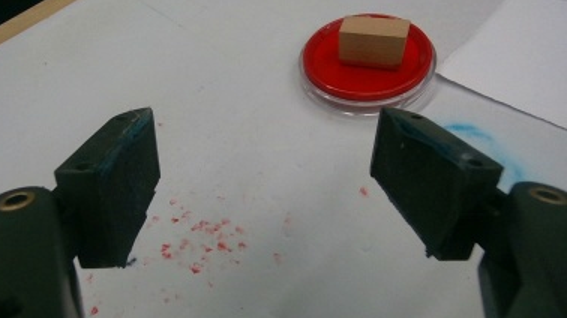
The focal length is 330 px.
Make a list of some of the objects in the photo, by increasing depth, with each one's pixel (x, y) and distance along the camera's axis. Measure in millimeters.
1. wooden block: [363, 41], 181 mm
2. red round dish: [321, 65], 201 mm

